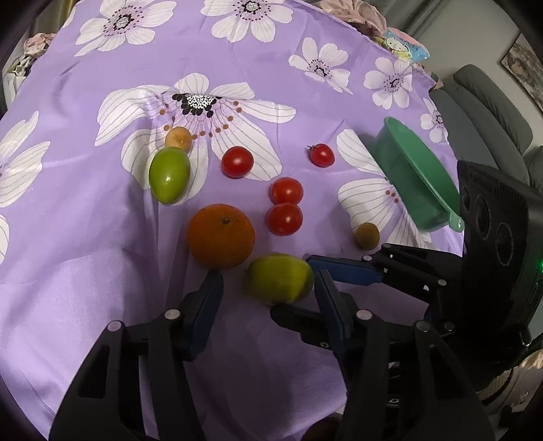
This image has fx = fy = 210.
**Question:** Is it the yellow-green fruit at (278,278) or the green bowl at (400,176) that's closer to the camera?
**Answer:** the yellow-green fruit

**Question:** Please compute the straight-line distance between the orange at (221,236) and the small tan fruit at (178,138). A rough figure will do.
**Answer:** 10 cm

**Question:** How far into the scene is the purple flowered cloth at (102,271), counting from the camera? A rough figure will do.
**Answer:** 8 cm

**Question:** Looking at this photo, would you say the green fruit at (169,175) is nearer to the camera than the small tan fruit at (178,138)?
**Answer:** yes

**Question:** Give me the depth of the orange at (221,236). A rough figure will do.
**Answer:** 12 cm

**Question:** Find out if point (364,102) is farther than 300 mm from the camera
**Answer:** yes

